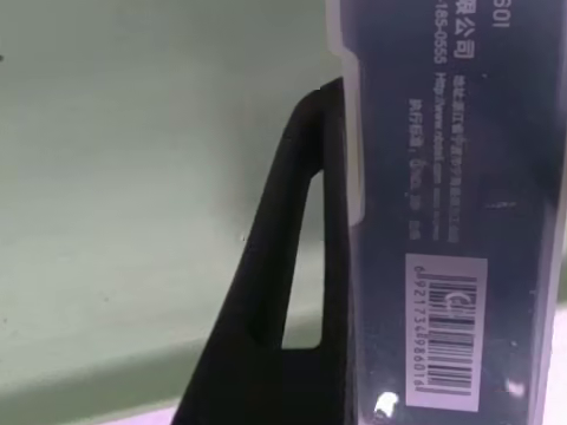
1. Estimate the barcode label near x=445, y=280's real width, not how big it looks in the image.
about 15 millimetres
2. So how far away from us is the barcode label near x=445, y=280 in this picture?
about 143 millimetres
